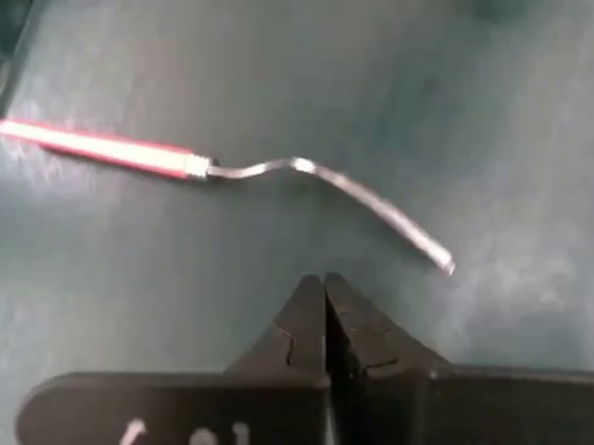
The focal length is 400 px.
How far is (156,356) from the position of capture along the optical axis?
16.2 cm

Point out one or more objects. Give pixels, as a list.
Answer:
- whole fork (210,166)

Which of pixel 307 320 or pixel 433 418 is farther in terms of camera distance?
pixel 307 320

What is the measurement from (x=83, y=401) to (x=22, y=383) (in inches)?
6.51

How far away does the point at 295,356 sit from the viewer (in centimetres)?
6.2

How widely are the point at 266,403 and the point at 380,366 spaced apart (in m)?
0.031

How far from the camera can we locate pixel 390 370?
5.9cm

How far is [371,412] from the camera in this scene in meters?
0.061

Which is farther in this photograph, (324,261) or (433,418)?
(324,261)

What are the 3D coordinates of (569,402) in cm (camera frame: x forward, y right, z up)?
(3.6, 2.4, -1.6)

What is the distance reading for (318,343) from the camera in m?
0.067

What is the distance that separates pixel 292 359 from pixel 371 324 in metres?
0.020

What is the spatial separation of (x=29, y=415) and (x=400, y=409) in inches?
1.61

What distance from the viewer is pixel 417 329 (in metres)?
0.147

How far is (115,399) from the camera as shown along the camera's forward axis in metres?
0.034

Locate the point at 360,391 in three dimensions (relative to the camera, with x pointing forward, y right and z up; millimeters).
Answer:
(65, 10, -27)

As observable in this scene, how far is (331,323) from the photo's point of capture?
0.272 feet
